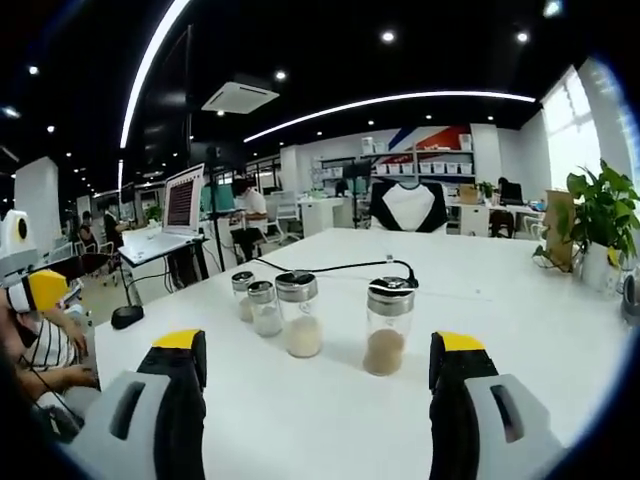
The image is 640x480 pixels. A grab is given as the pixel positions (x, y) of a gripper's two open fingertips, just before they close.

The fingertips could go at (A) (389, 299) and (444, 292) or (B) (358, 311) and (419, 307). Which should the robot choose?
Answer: B

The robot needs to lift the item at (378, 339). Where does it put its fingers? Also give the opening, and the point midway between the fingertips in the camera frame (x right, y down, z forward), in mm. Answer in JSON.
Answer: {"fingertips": [[358, 307], [421, 311]], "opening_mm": 74, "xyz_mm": [82, 81, 222]}

